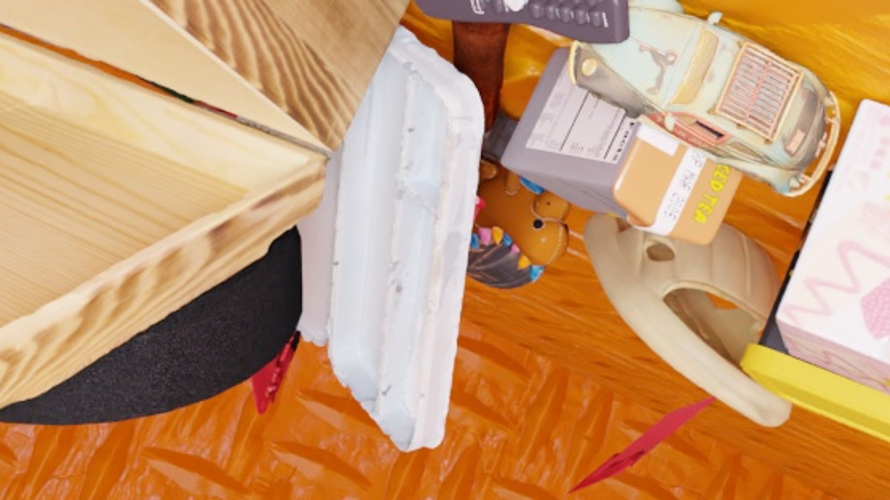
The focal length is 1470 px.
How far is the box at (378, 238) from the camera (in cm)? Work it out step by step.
Endpoints: (410, 31), (359, 404)
Real span ≈ 18.9 cm
Span in the image = √((410 - 359)² + (404 - 31)²) = 376 px
Depth = focal length · real span / span in the image = 1470 · 18.9 / 376 = 73.9 cm
